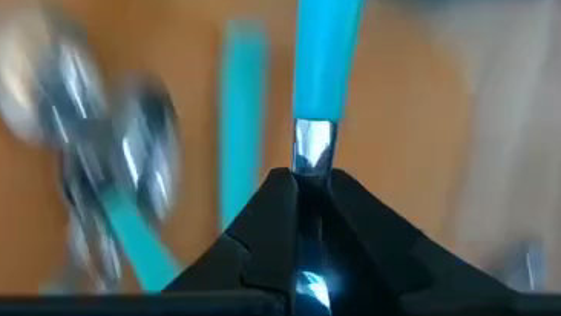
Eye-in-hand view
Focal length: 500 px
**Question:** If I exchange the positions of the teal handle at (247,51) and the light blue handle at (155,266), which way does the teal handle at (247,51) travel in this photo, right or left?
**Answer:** Left.

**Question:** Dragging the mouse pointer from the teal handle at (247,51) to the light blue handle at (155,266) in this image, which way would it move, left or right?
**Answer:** Left.

